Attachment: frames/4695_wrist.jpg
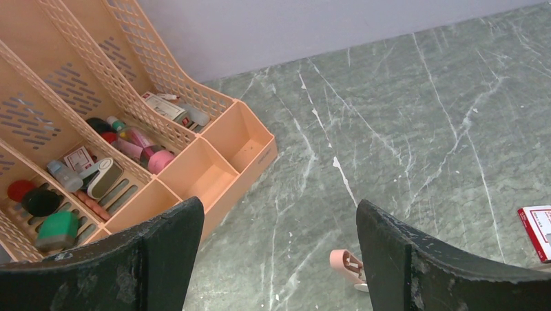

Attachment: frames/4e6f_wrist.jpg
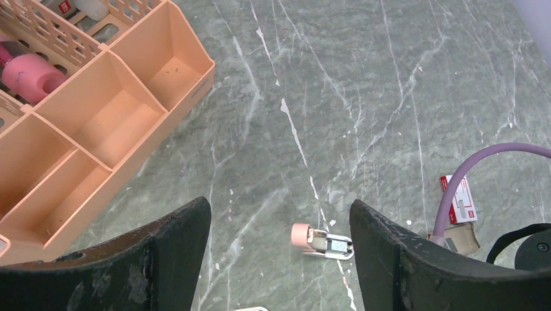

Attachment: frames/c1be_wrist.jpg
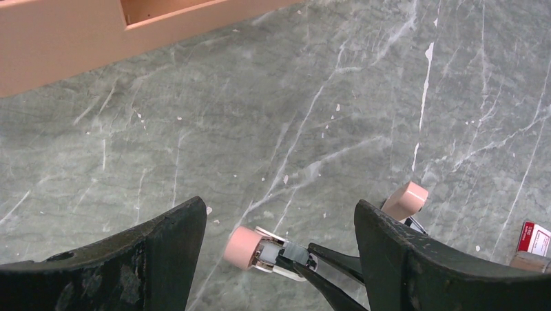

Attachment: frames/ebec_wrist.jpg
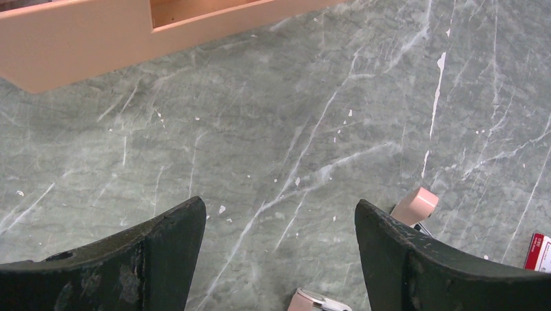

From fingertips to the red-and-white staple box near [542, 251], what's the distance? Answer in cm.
Approx. 38.9 centimeters.

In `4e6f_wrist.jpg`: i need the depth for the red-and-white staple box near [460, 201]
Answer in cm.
Approx. 42.0 centimeters.

